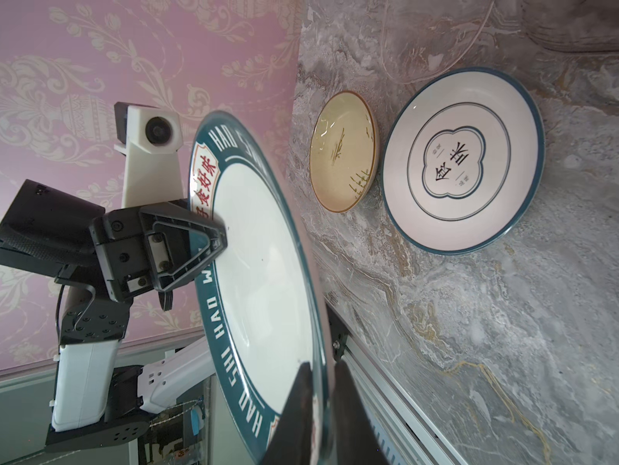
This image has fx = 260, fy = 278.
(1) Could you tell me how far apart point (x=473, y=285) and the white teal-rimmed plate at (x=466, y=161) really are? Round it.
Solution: roughly 12 cm
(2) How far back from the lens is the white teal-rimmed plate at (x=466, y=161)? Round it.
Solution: 27 cm or so.
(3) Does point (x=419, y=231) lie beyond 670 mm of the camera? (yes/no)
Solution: no
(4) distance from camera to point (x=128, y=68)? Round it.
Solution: I'd estimate 52 cm.
